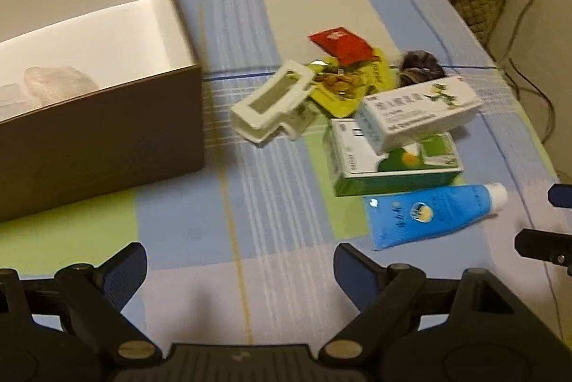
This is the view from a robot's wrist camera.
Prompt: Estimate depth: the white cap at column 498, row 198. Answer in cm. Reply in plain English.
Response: The white cap at column 498, row 198 sits 24.9 cm from the camera.

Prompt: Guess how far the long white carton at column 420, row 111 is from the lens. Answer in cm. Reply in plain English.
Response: The range from the camera to the long white carton at column 420, row 111 is 25.4 cm.

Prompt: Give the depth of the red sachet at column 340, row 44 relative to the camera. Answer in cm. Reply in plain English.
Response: The z-distance from the camera to the red sachet at column 340, row 44 is 33.0 cm.

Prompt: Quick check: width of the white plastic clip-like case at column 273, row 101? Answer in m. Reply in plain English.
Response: In reality, the white plastic clip-like case at column 273, row 101 is 0.053 m wide.

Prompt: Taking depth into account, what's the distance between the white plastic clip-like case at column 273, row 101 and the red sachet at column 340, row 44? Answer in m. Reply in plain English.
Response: The Euclidean distance from the white plastic clip-like case at column 273, row 101 to the red sachet at column 340, row 44 measures 0.102 m.

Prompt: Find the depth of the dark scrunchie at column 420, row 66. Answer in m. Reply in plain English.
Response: The dark scrunchie at column 420, row 66 appears at a camera distance of 0.325 m.

